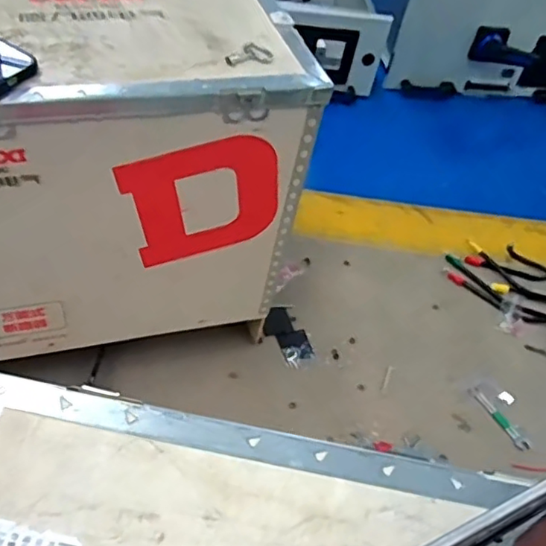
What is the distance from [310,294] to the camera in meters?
1.048

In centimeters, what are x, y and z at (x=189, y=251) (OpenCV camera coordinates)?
(-10.6, -2.6, 72.9)

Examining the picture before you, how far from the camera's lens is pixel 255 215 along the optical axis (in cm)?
72.3

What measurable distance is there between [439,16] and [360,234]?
2.047 feet

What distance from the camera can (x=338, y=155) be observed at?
1.519m

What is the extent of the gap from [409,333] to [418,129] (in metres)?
0.756

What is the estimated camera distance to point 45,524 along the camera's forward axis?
0.276m

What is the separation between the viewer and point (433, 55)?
155.0 centimetres

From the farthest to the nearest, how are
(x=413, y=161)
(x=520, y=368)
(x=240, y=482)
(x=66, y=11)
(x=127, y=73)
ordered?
(x=413, y=161) > (x=520, y=368) > (x=66, y=11) > (x=127, y=73) > (x=240, y=482)

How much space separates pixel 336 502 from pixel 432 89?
146.4cm

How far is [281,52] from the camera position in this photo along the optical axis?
2.160ft

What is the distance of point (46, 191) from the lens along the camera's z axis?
0.601 meters

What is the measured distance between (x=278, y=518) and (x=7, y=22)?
580 millimetres

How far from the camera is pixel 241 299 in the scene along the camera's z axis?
843 millimetres

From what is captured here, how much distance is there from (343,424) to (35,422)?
0.639 m

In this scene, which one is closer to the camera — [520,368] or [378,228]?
[520,368]

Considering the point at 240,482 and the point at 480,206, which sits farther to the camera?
the point at 480,206

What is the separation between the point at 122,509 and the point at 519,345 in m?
0.909

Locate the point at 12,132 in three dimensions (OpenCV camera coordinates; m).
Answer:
(-0.248, -0.133, 0.541)

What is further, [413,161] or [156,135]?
[413,161]

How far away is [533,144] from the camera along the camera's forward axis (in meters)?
1.659

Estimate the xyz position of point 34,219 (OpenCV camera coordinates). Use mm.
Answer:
(-263, -59, 620)

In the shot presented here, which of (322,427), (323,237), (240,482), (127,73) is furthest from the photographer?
(323,237)
